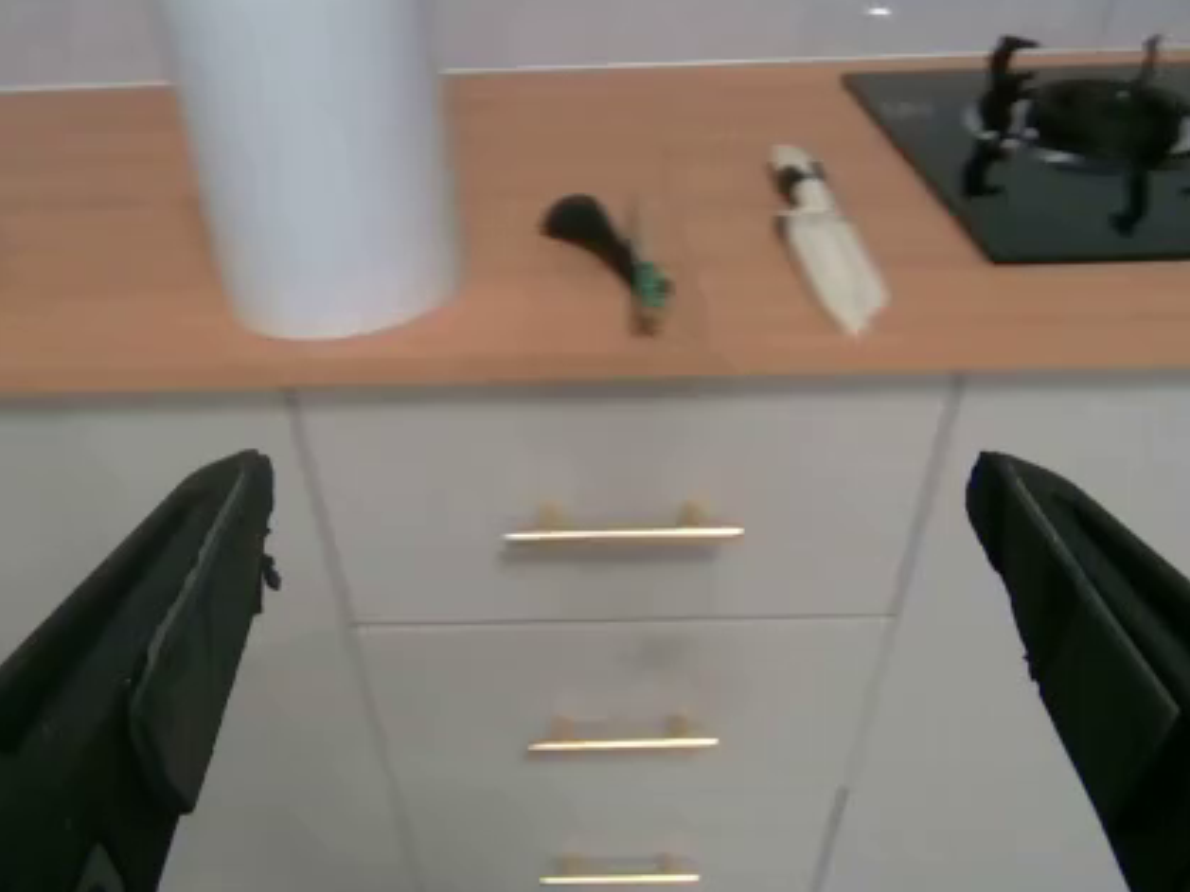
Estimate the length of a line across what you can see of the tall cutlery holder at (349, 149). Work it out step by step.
Actual size ≈ 12.6 cm
Opposite edges: (197, 171), (442, 137)
Apparent size = √((442 − 197)² + (171 − 137)²) = 247 px
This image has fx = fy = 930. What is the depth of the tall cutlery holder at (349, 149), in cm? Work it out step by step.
Depth = focal length × actual size ÷ apparent size = 930 × 12.6 ÷ 247 = 47.4 cm
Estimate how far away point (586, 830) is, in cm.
82.3
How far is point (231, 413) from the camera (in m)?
0.535
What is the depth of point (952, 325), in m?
0.518
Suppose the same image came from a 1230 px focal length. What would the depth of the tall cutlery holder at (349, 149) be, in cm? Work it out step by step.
Depth = focal length × actual size ÷ apparent size = 1230 × 12.6 ÷ 247 = 62.7 cm
